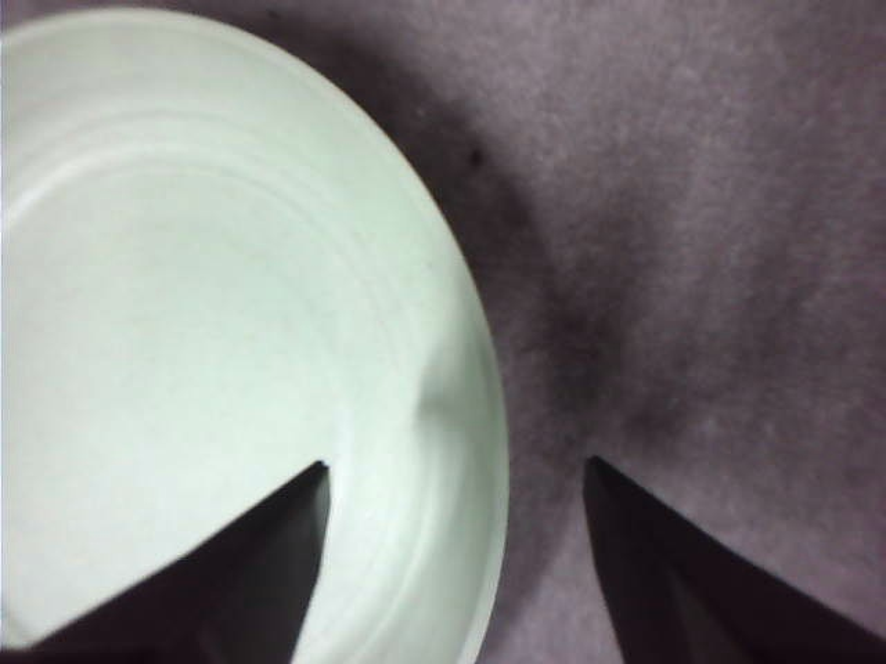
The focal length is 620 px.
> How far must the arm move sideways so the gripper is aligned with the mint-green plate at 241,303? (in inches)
left: 2.2 in
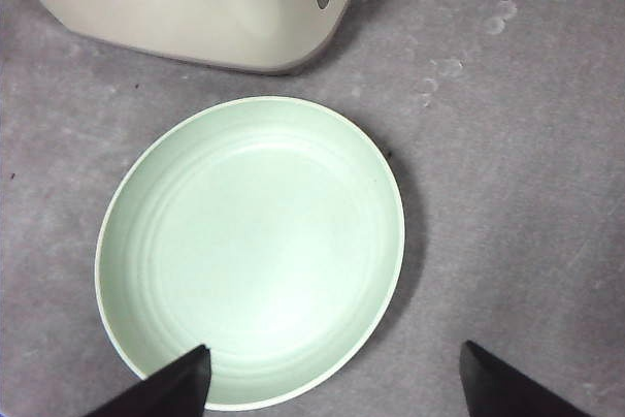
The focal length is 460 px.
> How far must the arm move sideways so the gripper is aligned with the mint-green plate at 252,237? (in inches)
left: 2.2 in
